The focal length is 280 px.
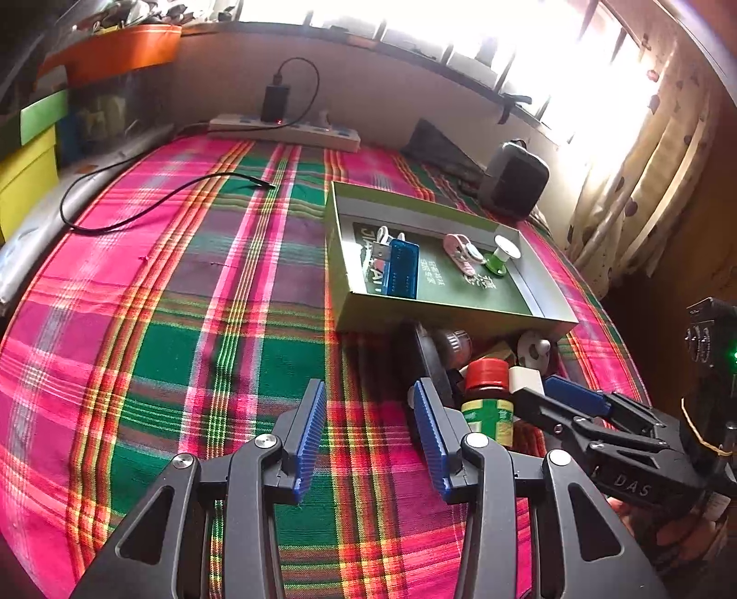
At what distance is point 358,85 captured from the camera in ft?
1.356

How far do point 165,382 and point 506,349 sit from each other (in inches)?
9.27

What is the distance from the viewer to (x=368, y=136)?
19.67 inches

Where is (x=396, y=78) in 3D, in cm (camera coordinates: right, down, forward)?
(5.6, -45.5, 40.9)

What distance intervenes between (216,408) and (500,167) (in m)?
0.495

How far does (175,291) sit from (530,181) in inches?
20.53

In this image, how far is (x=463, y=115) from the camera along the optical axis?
0.474m

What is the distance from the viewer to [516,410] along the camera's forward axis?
0.149m

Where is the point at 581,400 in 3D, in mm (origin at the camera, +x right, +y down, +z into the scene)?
(159, 65, 161)

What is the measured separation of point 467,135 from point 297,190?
45.6cm

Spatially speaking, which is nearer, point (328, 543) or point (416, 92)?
point (328, 543)

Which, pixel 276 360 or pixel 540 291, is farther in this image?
pixel 540 291

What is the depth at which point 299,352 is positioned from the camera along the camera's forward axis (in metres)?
0.162

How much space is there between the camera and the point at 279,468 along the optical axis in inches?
2.80

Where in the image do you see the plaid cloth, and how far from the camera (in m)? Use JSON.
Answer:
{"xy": [184, 322], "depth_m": 0.147}

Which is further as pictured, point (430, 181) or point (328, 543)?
point (430, 181)

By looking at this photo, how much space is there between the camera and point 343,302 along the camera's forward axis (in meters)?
0.162

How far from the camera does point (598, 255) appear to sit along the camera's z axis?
53.0cm
